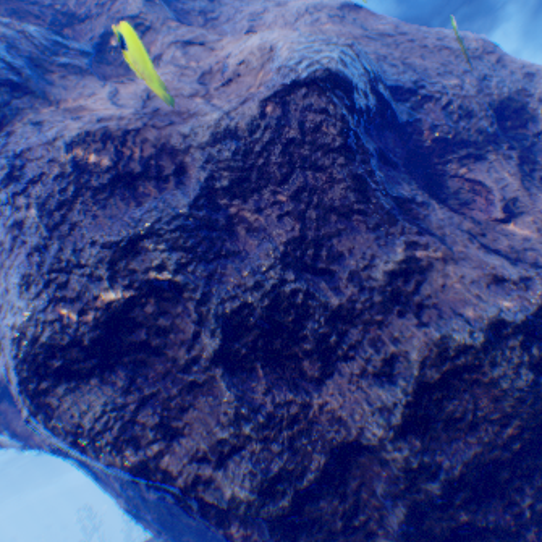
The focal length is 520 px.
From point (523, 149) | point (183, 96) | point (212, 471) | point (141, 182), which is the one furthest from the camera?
point (523, 149)

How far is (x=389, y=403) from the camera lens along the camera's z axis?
154 inches

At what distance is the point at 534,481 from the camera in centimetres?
425

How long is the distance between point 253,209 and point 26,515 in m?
90.8

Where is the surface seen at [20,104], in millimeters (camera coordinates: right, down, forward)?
(-2359, -1592, 4763)

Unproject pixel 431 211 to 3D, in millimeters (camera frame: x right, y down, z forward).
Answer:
(1502, -584, 4763)

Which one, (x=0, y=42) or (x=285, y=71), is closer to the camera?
(x=285, y=71)

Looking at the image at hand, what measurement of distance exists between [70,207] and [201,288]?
4.10 ft

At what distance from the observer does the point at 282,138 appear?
4301 mm

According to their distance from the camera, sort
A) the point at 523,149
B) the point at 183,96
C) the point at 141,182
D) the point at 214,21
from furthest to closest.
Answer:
the point at 214,21, the point at 523,149, the point at 183,96, the point at 141,182

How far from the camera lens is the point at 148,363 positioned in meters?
4.18

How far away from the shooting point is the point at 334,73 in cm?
432

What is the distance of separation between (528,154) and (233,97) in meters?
3.20

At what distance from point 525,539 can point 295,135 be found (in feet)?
11.9

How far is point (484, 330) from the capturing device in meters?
3.97

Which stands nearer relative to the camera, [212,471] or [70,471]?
[212,471]

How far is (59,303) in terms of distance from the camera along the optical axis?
410 cm

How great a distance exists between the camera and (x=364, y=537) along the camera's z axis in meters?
4.26

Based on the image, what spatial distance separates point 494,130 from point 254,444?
403 centimetres

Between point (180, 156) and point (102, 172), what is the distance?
0.66 metres

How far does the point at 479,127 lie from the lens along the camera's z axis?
536 centimetres

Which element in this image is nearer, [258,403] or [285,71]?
[258,403]

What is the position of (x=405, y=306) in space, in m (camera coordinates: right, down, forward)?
(1.05, 0.25, 4.10)
